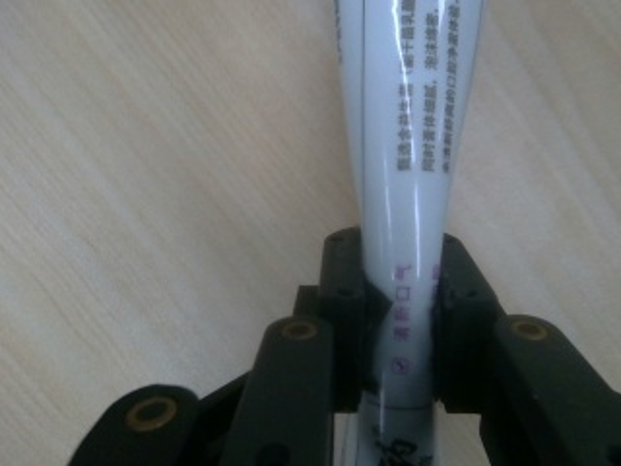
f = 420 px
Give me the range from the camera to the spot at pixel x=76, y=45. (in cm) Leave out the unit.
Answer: 13.9
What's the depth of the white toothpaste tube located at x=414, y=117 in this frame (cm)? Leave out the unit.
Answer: 7.0
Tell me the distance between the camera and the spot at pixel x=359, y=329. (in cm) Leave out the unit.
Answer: 7.3
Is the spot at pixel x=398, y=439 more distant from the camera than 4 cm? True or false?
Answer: true
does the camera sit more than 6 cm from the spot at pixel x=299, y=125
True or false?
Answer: true
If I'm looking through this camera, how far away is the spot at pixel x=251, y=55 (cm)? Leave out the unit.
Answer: 13.5
